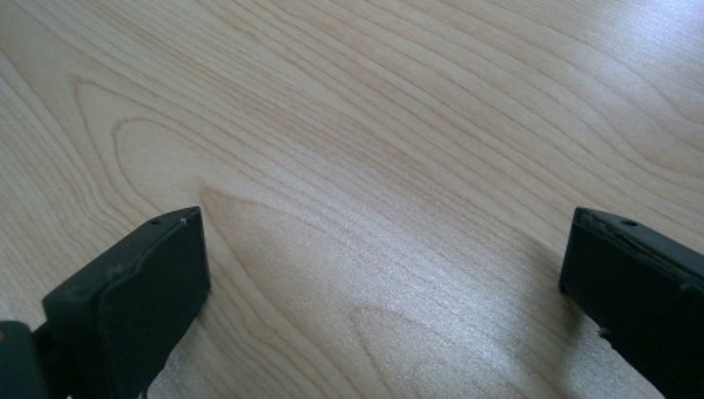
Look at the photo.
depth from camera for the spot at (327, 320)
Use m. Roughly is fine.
0.09 m
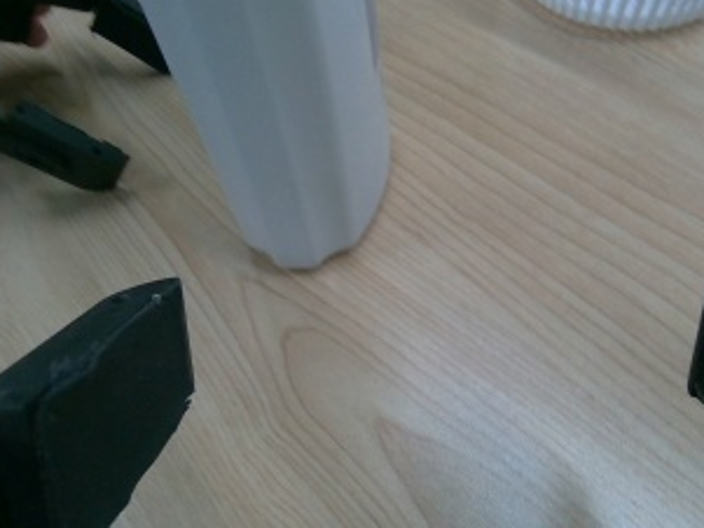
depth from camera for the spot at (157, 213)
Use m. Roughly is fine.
0.21 m
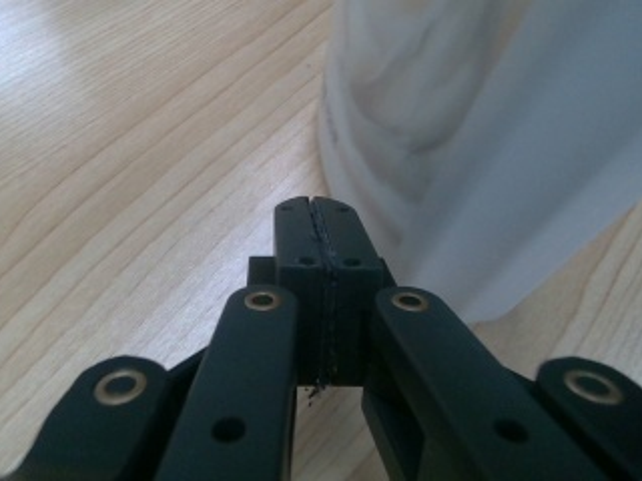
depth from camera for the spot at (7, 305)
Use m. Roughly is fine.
0.11 m
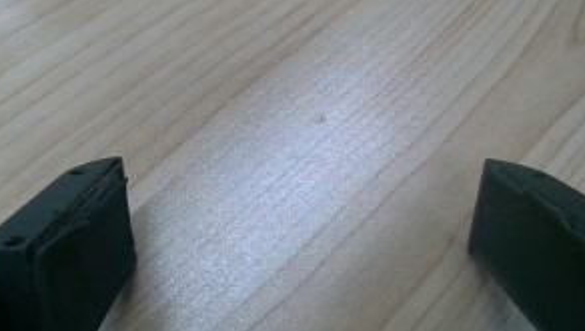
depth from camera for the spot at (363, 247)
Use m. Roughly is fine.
0.10 m
